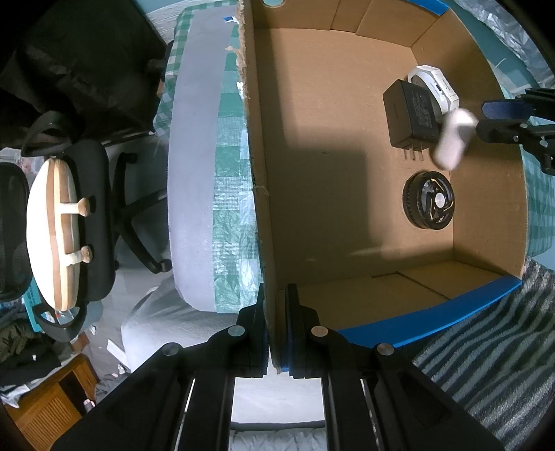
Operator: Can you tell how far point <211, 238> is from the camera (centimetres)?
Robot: Close to 18.5 centimetres.
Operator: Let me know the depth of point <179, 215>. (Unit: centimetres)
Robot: Depth: 18.3 centimetres.
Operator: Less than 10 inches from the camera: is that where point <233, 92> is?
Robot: Yes.
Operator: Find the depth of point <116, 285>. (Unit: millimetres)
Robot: I'd estimate 898 millimetres.
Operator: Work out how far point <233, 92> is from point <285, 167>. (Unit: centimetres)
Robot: About 9.5 centimetres apart.
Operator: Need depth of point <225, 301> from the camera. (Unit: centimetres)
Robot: That's 18.8 centimetres.
